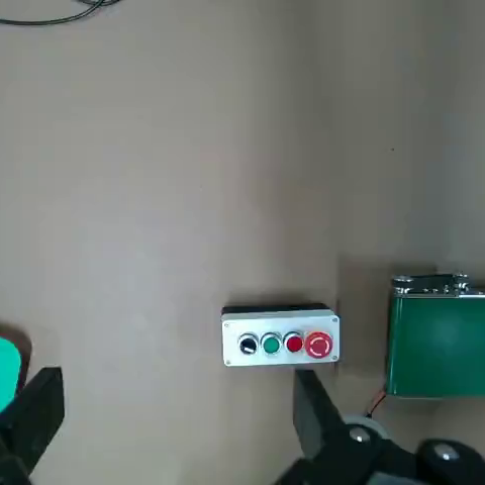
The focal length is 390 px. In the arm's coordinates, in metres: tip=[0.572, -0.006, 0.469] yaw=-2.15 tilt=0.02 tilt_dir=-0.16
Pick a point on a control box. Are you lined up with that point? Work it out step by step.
Control box: pixel (259, 337)
Going straight down, the gripper lands at: (203, 247)
Error right in the picture ≈ 0.082 m
Error up in the picture ≈ -0.126 m
Picture right, in the arm's axes = (cos(yaw), sin(yaw)) = (cos(-2.15), sin(-2.15)) = (-0.547, -0.837)
Picture up, in the arm's axes = (-sin(yaw), cos(yaw)) = (0.837, -0.547)
Move = error right · picture right + error up · picture up = 0.082 · (-0.547, -0.837) + (-0.126) · (0.837, -0.547) = (-0.150, 0.000) m
Target = tip + move = (0.572, -0.006) + (-0.150, 0.000) = (0.422, -0.006) m
Length of the move = √((-0.150)² + 0.000²) = 0.150 m
Lined up (within 0.02 m)? 0.150 ≥ 0.02, so no
